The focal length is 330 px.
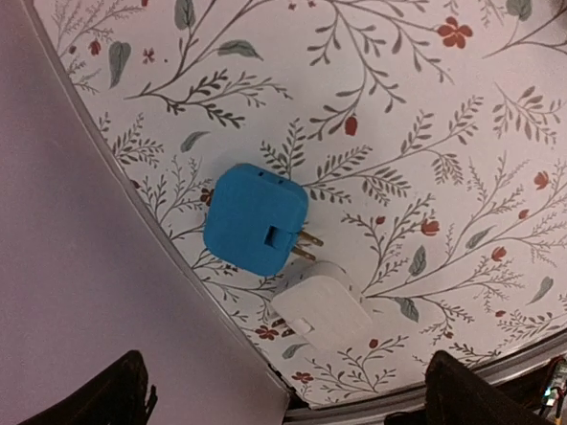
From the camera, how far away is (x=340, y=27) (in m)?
0.15

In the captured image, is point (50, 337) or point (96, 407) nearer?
point (96, 407)

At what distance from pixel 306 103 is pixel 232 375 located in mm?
257

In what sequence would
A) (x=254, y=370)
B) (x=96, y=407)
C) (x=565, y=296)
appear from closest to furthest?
(x=96, y=407) → (x=565, y=296) → (x=254, y=370)

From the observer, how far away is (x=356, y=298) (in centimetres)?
21.0

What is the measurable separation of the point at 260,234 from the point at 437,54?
0.15 metres

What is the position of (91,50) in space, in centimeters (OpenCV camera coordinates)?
(-13.8, -11.5, 18.6)

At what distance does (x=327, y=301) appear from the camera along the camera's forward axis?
21.0cm

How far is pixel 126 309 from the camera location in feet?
0.76

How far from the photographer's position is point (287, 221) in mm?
192

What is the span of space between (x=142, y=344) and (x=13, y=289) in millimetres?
108

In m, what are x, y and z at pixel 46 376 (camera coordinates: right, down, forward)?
(-0.152, 0.106, 0.153)

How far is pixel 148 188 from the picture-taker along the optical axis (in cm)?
22.3

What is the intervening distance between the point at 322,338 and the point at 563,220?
0.19 metres

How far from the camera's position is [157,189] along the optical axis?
0.726 ft

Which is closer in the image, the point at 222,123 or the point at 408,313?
the point at 222,123

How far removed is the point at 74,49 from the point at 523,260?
1.175ft

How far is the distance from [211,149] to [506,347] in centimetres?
28.1

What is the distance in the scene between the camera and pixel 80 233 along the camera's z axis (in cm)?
22.3

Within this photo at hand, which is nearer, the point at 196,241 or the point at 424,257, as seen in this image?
the point at 424,257

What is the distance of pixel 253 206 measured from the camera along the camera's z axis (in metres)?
0.19

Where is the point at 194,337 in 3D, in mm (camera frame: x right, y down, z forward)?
(-79, 112, 272)

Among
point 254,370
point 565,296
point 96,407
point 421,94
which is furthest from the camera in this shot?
point 254,370
